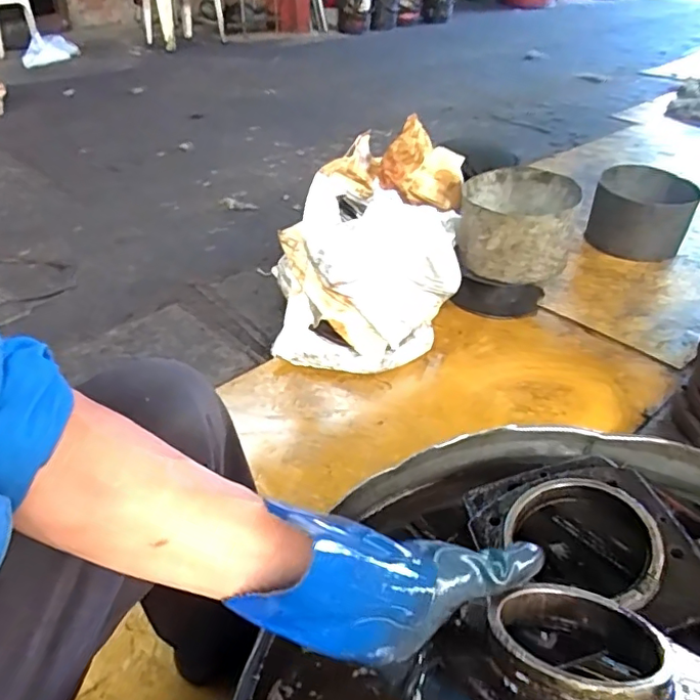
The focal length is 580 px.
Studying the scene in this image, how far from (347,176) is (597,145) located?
142.2 cm

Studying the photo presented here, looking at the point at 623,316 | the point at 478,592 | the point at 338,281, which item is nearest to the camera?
the point at 478,592

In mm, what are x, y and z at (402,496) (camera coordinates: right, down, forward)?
(53, 153, 597)

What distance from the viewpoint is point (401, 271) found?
4.641ft

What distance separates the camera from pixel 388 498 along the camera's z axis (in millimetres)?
588

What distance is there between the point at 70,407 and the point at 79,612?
166 millimetres

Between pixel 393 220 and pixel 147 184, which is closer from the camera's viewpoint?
pixel 393 220

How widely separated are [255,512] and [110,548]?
0.096 meters

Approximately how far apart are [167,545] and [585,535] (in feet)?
1.319

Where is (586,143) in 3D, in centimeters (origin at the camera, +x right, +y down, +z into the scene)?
(99.5, -87.2, 251.4)

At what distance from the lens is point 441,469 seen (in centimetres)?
60.2

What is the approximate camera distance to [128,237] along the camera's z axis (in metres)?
1.769

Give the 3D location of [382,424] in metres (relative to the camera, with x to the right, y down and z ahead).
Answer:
(0.065, 0.158, 1.220)

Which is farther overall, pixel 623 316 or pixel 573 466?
pixel 623 316

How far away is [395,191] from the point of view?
149.9cm

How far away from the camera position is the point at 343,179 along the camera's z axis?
1.552 meters

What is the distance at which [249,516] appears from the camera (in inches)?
14.69

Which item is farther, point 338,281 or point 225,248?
point 225,248

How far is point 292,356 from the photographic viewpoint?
4.459 ft

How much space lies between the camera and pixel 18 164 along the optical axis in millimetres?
2182

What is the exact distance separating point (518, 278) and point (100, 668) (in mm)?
1202

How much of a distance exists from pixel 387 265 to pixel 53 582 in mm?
1116

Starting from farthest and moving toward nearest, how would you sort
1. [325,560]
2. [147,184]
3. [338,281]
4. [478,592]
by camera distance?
[147,184] → [338,281] → [478,592] → [325,560]
